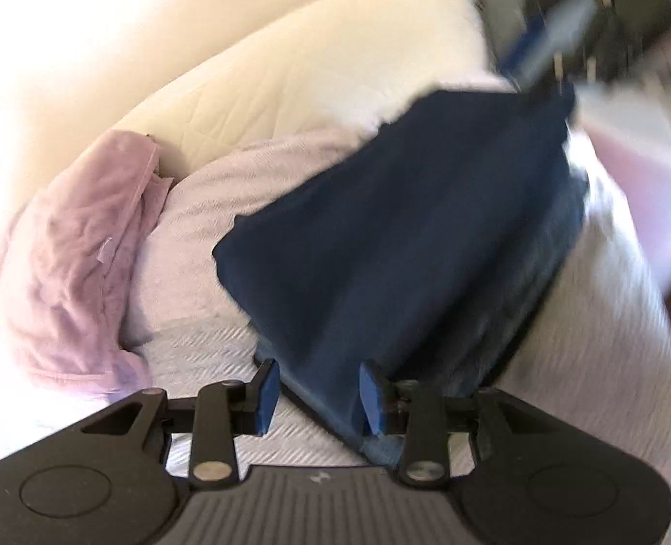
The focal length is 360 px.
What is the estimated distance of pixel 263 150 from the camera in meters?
0.507

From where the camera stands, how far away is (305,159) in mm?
480

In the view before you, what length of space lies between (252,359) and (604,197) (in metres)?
0.437

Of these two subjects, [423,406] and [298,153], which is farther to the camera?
[298,153]

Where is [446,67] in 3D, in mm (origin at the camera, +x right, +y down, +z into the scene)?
(169, -311, 466)

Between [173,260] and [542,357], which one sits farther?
[173,260]

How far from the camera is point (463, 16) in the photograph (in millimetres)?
435

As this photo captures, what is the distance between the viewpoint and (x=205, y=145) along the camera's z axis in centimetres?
52.2

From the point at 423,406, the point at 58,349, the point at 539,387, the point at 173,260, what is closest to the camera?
the point at 423,406

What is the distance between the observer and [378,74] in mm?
470

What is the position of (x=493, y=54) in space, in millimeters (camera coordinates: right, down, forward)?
(255, -351, 460)

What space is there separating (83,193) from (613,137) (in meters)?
0.779

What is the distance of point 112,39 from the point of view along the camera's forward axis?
494 millimetres

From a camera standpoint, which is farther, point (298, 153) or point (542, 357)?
point (298, 153)

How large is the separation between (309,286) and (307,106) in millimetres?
320

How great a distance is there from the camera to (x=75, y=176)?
468 millimetres

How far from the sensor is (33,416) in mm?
370

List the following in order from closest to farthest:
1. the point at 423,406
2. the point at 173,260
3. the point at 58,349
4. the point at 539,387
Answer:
1. the point at 423,406
2. the point at 539,387
3. the point at 58,349
4. the point at 173,260

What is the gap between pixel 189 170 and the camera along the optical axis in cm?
53.7

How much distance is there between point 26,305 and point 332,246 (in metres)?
0.448

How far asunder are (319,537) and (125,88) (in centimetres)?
81.0

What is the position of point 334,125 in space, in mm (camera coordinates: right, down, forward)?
(0, -215, 498)

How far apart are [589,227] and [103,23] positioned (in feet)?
2.762
